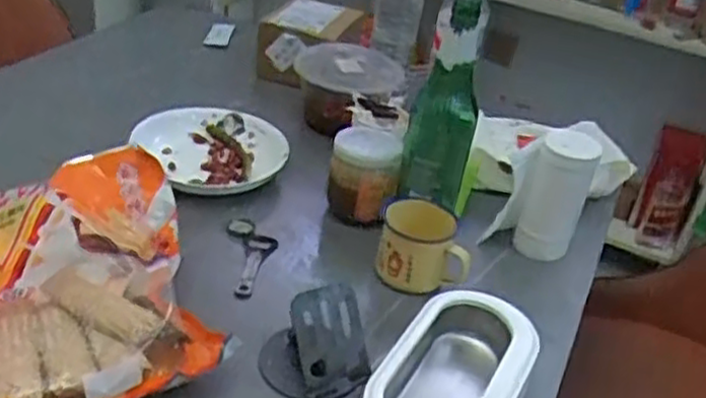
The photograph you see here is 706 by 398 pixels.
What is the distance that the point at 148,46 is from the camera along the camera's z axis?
1.171 metres

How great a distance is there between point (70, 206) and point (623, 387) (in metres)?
0.768

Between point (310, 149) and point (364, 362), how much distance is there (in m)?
0.418

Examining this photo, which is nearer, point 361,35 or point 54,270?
point 54,270

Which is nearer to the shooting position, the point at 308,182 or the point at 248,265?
the point at 248,265

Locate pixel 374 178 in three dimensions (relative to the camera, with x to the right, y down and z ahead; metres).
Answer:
(0.023, -0.022, 0.789)

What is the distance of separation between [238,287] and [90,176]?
0.565 ft

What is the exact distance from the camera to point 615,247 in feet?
6.456

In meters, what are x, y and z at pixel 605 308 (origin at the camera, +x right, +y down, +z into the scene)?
(0.366, 0.158, 1.103)

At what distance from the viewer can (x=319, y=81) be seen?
3.063ft

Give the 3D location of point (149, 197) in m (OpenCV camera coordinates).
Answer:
(-0.186, -0.001, 0.688)

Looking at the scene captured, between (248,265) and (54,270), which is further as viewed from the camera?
(248,265)

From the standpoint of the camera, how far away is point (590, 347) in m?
1.060

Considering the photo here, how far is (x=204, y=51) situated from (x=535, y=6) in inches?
46.01

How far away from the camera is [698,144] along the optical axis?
2187mm

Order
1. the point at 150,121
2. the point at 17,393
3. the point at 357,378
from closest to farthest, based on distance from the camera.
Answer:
the point at 17,393 < the point at 357,378 < the point at 150,121

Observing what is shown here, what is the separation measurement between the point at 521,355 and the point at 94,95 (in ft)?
2.197

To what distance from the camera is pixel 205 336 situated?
0.593 m

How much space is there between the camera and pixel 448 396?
2.171 feet

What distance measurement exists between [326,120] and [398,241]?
0.281 metres

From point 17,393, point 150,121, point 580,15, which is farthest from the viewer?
point 580,15

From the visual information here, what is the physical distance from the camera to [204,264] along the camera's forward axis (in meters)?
0.719

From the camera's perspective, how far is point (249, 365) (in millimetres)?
633
